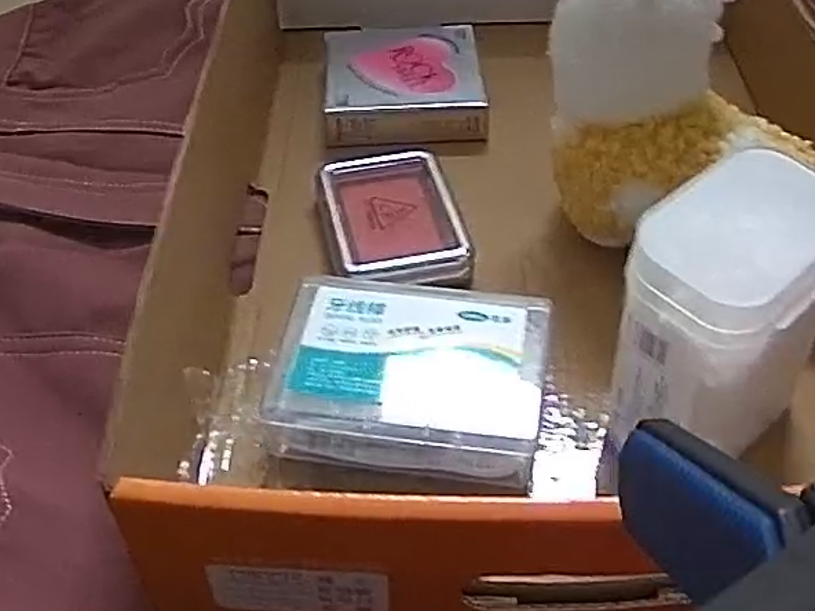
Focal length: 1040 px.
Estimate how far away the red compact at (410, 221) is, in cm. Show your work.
Actual size: about 4.9 cm
Endpoints: (327, 235), (457, 214)
Apparent size = sqrt((457 - 327)^2 + (235 - 214)^2) = 132 px
Depth = focal length * actual size / apparent size = 1040 * 4.9 / 132 = 38.6 cm
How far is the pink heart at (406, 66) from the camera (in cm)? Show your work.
Actual size: about 4.2 cm
Endpoints: (356, 71), (452, 62)
Apparent size = sqrt((452 - 356)^2 + (71 - 62)^2) = 96 px
Depth = focal length * actual size / apparent size = 1040 * 4.2 / 96 = 45.5 cm
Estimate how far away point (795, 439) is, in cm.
29.3
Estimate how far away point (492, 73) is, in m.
0.467
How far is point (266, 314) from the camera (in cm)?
35.7
